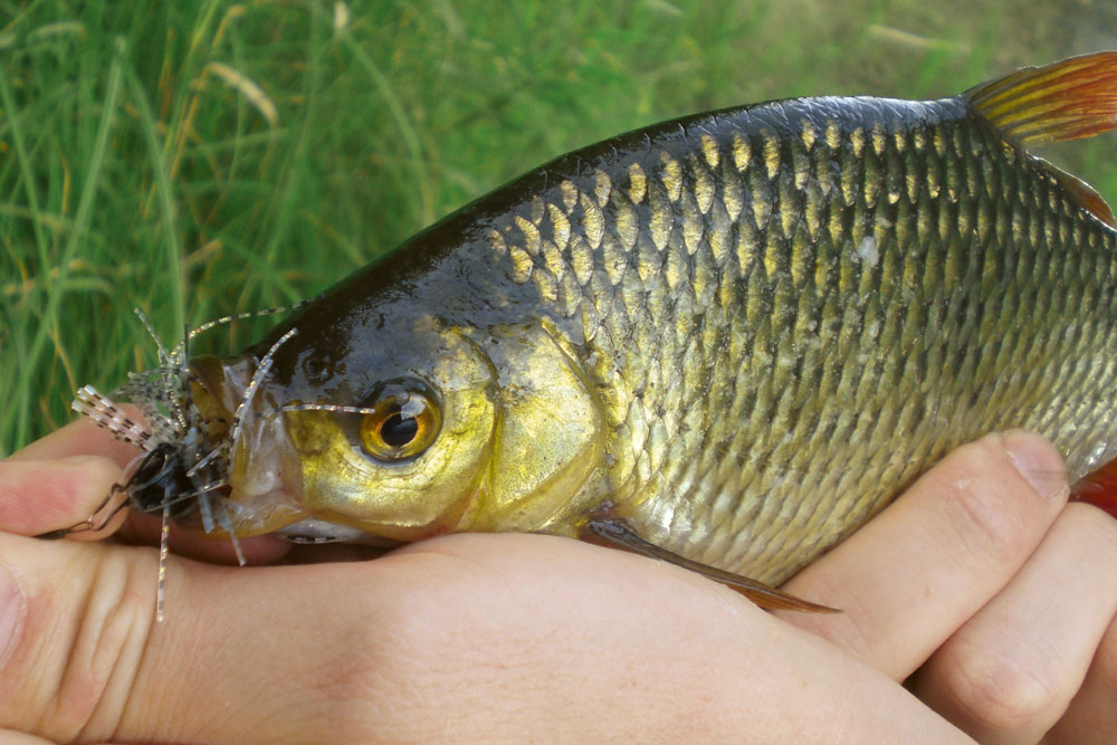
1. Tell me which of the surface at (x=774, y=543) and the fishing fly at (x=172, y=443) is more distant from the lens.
the surface at (x=774, y=543)
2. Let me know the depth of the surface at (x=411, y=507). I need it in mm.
211 mm
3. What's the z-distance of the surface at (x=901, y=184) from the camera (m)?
0.247 m
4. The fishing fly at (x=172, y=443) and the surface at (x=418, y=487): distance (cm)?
3.6 cm
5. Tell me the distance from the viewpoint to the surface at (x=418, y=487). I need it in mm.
210 mm
